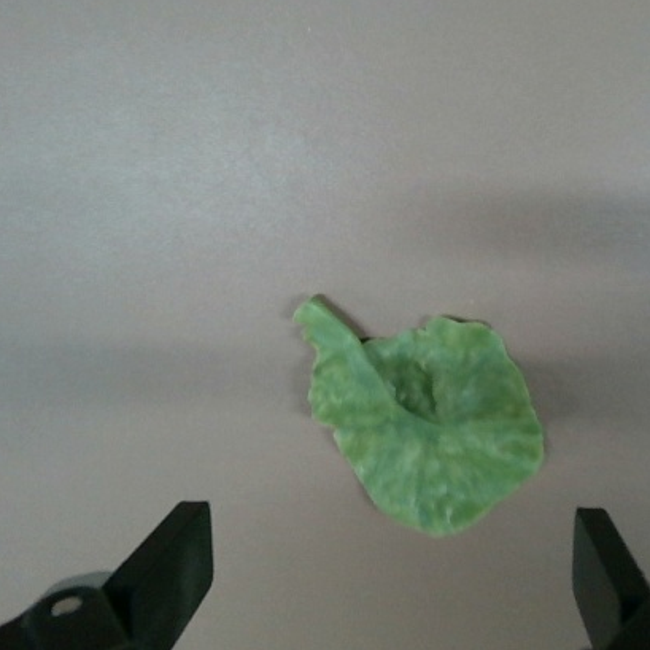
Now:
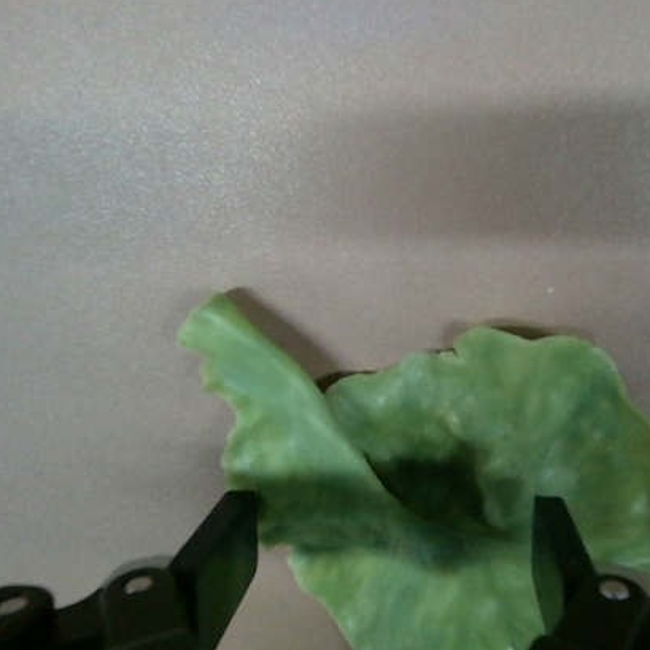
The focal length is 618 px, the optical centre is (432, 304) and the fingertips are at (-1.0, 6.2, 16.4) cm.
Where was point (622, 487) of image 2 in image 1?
[502, 399]
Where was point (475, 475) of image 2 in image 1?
[432, 390]
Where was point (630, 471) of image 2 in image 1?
[506, 392]
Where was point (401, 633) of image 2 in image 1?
[389, 472]
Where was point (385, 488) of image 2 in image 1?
[388, 395]
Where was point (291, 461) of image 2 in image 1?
[344, 377]
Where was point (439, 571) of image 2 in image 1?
[411, 440]
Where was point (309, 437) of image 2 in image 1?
[355, 365]
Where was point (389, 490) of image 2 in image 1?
[389, 396]
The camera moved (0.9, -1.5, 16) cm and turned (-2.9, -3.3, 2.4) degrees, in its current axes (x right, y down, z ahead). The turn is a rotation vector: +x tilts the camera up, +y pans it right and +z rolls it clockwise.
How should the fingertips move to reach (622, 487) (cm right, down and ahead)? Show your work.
In image 1: (502, 399)
Lens distortion: small
Without the rotation = (502, 399) rotated by (2.9, 3.3, -2.4) degrees = (541, 364)
Disparity in y = 364 - 487 = -123 px
Pixels from centre = 364 - 304 = 60 px
Depth = (focal length · move down - pixels from centre · move ahead) / disparity = (618 · (-1.5) - 60 · 16) / (-123) = (-927 - 960) / (-123) = -1887 / (-123) = 15.3 cm
Right of the camera = (x - centre x) · depth / focal length = (622 - 432) · 15.3 / 618 = 4.7 cm
Down from the camera = (y - centre y) · depth / focal length = (487 - 304) · 15.3 / 618 = 4.5 cm
From the fingertips = (right, down, depth) - fingertips = (4.7, 4.5, 15.3) - (-1.0, 6.2, 16.4) = (5.7, -1.7, -1.1) cm
Between the fingers? no
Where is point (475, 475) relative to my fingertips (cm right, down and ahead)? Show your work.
In image 1: (432, 390)
Lens distortion: small
Without the rotation = (432, 390) rotated by (2.9, 3.3, -2.4) degrees = (470, 358)
Disparity in y = 358 - 475 = -117 px
Pixels from centre = 358 - 304 = 54 px
Depth = (focal length · move down - pixels from centre · move ahead) / disparity = (618 · (-1.5) - 54 · 16) / (-117) = (-927 - 864) / (-117) = -1791 / (-117) = 15.3 cm
Right of the camera = (x - centre x) · depth / focal length = (475 - 432) · 15.3 / 618 = 1.1 cm
Down from the camera = (y - centre y) · depth / focal length = (475 - 304) · 15.3 / 618 = 4.2 cm
From the fingertips = (right, down, depth) - fingertips = (1.1, 4.2, 15.3) - (-1.0, 6.2, 16.4) = (2.1, -2.0, -1.1) cm
Between the fingers? no
